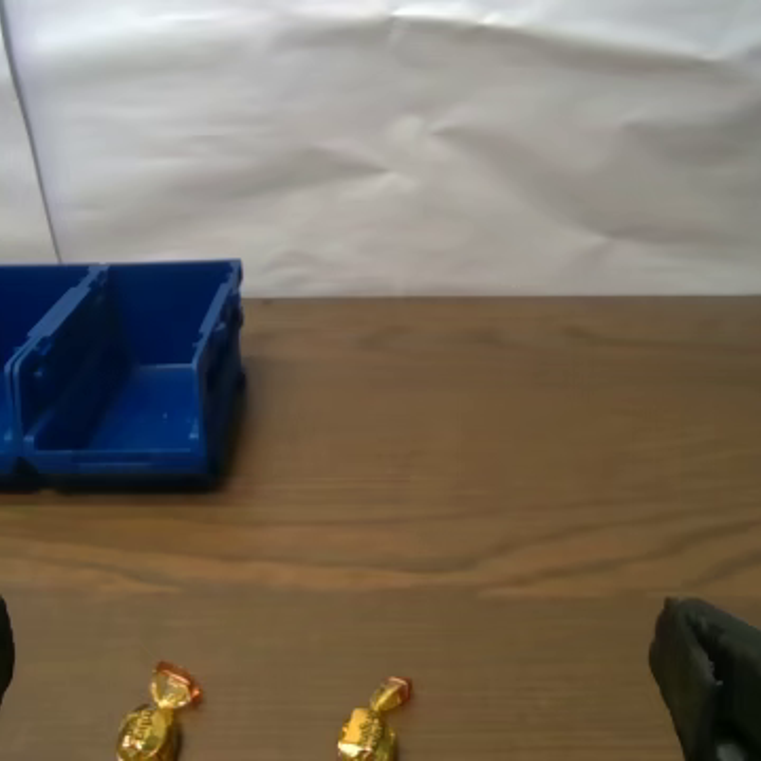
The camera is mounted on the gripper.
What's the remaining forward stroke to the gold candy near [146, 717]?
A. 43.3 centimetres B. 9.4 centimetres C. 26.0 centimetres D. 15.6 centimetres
B
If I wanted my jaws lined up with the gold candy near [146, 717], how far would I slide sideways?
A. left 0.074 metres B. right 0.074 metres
A
